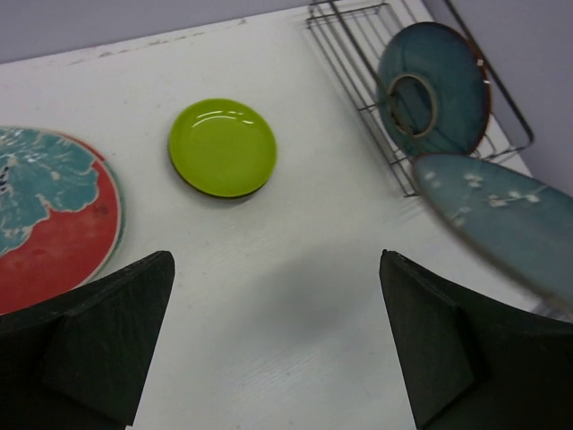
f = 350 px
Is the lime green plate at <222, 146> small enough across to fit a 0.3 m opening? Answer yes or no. Yes
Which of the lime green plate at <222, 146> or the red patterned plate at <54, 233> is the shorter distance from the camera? The red patterned plate
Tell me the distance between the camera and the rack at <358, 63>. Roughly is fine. 0.65 m
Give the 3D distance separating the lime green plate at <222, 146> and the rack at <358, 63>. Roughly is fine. 0.33 m
